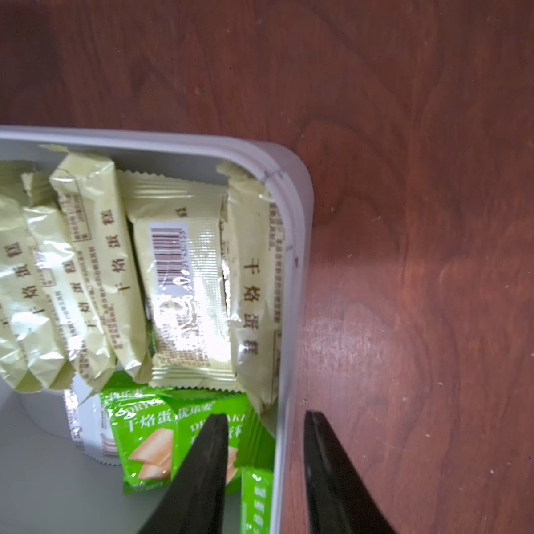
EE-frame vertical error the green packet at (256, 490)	3cm down
